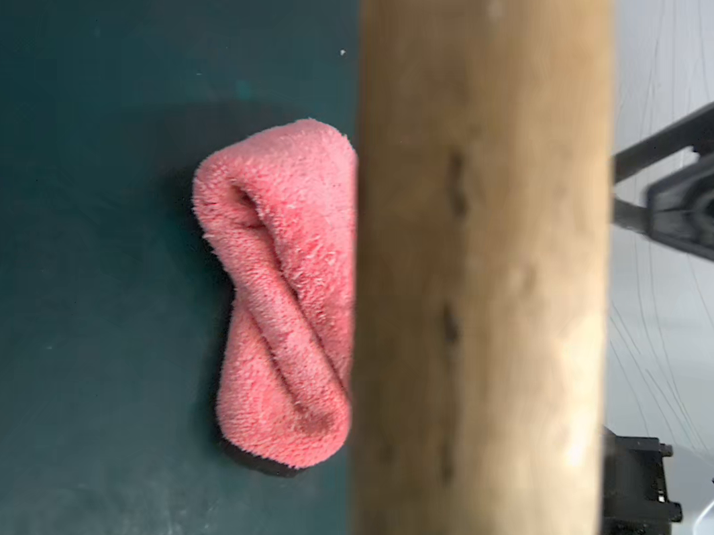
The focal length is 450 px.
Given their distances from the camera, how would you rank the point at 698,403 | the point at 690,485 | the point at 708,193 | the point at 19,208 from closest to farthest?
the point at 708,193 < the point at 19,208 < the point at 690,485 < the point at 698,403

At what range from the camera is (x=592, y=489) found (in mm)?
56

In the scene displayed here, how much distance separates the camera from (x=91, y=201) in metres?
0.187

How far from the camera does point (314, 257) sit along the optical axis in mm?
188

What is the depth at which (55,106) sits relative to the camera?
0.183 meters

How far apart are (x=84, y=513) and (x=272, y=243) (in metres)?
0.102

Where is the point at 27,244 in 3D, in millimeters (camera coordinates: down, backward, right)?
(-7, -170, -100)

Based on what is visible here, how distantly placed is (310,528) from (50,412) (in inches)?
4.99

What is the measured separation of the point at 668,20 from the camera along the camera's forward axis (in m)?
0.437

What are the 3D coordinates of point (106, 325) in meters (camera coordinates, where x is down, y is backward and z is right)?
(0.019, -0.184, -0.084)

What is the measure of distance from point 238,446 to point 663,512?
32.4 cm

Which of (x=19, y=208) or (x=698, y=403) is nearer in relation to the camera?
(x=19, y=208)

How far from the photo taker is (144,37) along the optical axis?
0.701ft

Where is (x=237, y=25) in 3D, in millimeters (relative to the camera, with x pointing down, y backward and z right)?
(-119, -255, -59)

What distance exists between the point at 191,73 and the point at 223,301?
0.099 m

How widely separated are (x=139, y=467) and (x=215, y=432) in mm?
31

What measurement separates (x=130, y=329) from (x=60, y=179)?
5.3cm

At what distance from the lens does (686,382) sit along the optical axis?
22.16 inches

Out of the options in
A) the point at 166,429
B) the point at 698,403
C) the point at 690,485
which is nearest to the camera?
the point at 166,429

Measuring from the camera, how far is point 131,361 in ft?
0.617

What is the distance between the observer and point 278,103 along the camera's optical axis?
0.270 meters

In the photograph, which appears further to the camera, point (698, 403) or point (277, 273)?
point (698, 403)

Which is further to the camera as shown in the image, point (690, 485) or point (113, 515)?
point (690, 485)
